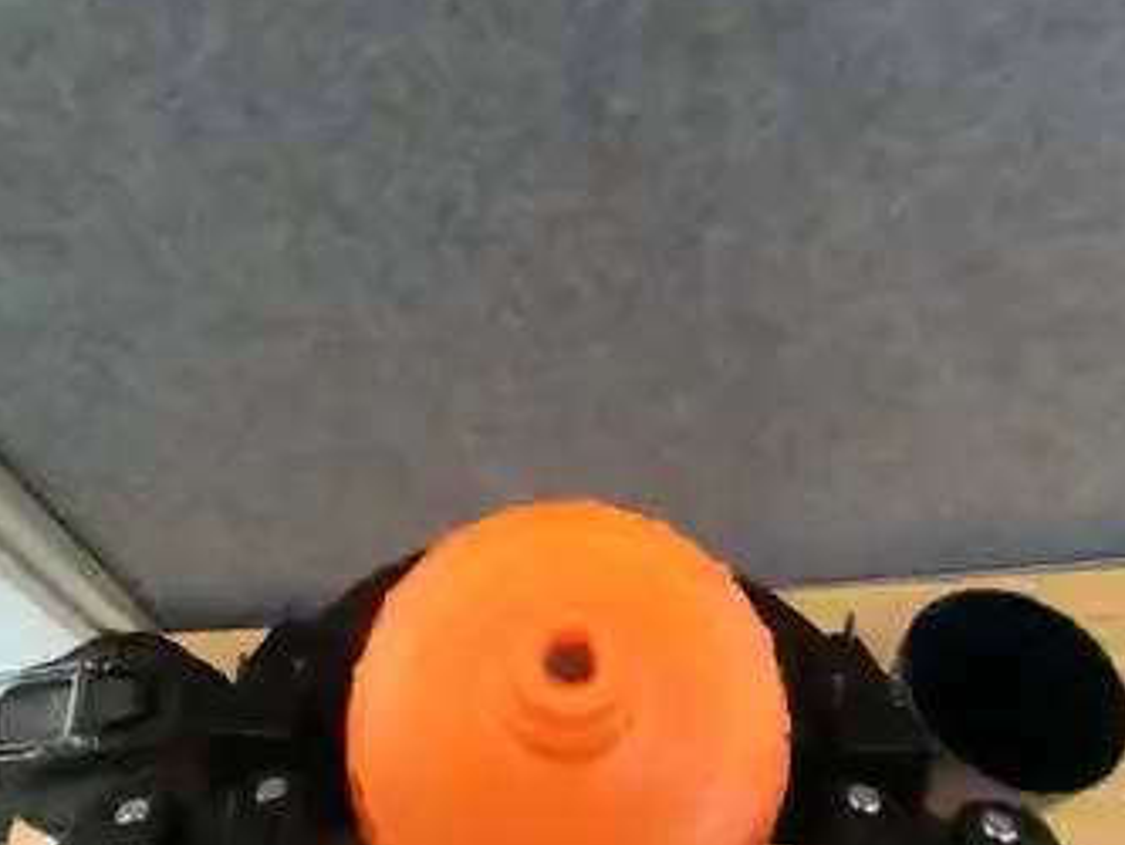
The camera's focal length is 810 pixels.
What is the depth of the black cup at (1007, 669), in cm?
37.0
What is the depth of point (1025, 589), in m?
0.545
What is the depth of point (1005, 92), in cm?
30.6
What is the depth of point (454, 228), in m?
0.337
